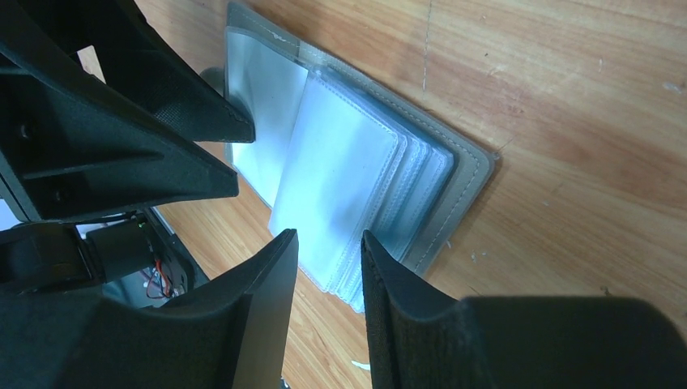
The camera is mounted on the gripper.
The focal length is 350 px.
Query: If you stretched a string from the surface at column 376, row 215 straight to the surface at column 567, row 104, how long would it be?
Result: approx. 74 mm
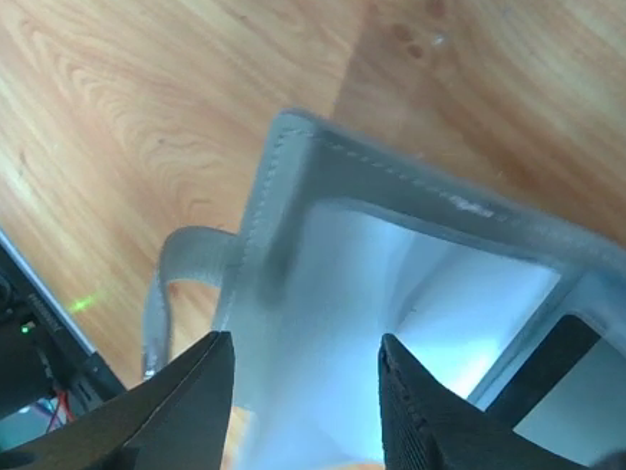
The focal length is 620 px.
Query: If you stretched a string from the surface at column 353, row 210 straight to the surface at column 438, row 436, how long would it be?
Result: approx. 61 mm
